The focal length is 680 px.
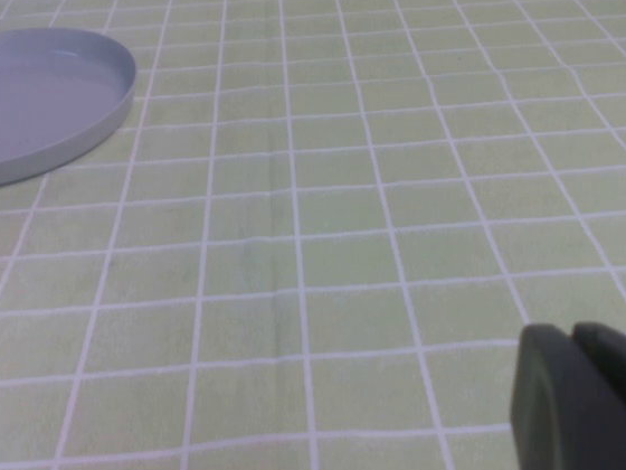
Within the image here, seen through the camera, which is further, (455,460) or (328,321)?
(328,321)

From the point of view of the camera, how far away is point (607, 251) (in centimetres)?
35.0

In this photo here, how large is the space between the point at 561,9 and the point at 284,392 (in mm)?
444

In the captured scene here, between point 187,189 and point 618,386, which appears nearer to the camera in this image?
point 618,386

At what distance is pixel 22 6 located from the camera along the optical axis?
24.51 inches

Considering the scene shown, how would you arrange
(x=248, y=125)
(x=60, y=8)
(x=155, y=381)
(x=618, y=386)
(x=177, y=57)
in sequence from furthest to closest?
1. (x=60, y=8)
2. (x=177, y=57)
3. (x=248, y=125)
4. (x=155, y=381)
5. (x=618, y=386)

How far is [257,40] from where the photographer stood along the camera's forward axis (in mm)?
554

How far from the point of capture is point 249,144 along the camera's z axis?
43.8 cm

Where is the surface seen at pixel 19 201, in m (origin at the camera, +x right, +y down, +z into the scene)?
(-0.172, -0.019, 0.400)

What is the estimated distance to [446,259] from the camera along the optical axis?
1.148ft

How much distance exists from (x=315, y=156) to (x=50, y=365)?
201 mm

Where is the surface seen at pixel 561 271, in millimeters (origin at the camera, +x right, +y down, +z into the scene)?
(124, 18, 340)

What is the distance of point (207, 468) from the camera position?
0.865 ft

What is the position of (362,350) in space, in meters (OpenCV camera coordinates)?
(0.023, 0.052, 0.306)

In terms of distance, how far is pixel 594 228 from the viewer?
36.4 cm

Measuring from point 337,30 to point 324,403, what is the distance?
14.43 inches

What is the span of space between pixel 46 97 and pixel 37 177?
99mm

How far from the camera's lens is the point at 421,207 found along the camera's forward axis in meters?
0.383

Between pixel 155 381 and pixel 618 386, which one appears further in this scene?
pixel 155 381

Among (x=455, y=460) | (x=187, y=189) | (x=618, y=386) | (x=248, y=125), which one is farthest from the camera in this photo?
(x=248, y=125)

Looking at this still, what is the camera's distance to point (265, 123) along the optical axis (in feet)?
1.501

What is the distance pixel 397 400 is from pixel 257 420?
0.194ft

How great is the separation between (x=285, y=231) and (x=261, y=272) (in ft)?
0.113
